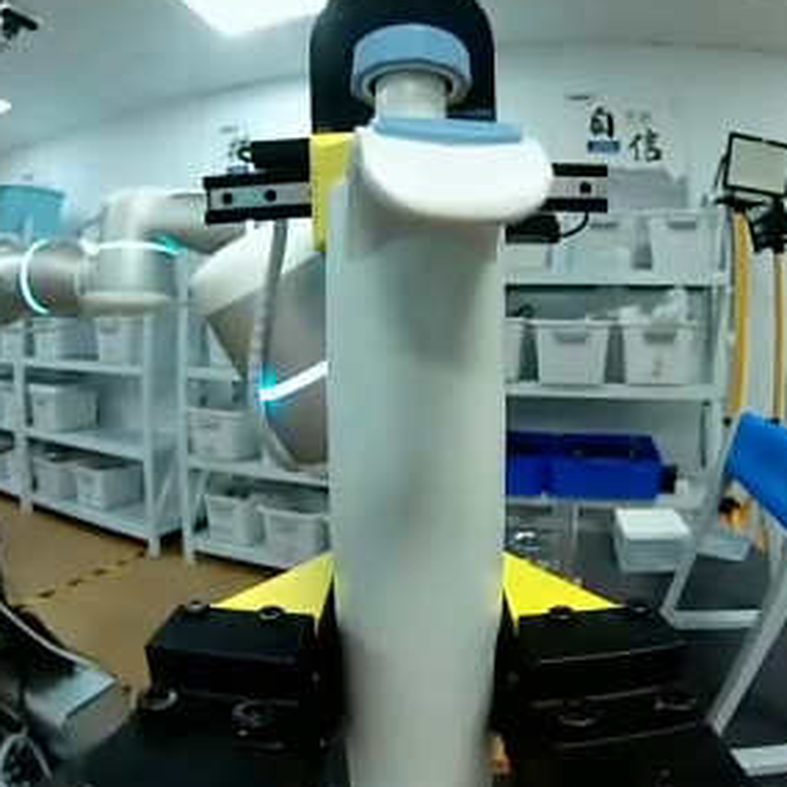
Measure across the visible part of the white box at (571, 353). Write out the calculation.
Physical size ≈ 25.1 cm
Opposite edges: (537, 353), (606, 353)
Size in pixels = 606 - 537 = 69 px
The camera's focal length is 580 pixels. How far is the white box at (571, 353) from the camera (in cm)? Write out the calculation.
Distance = focal length · physical size / size in pixels = 580 · 25.1 / 69 = 211.0 cm
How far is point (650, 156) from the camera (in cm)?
253.5
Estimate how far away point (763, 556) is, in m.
0.771
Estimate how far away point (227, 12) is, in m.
2.279
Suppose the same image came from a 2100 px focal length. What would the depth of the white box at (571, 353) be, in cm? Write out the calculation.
Distance = focal length · physical size / size in pixels = 2100 · 25.1 / 69 = 763.9 cm
